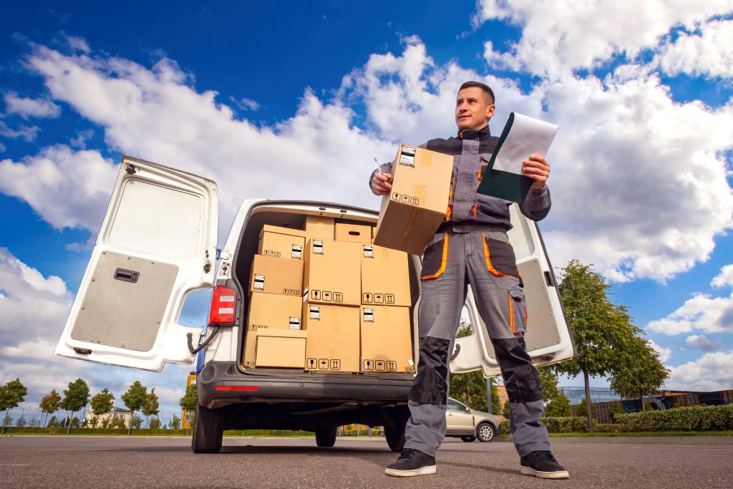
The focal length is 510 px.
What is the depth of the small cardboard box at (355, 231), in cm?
448.4
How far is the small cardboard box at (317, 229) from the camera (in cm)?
444.5
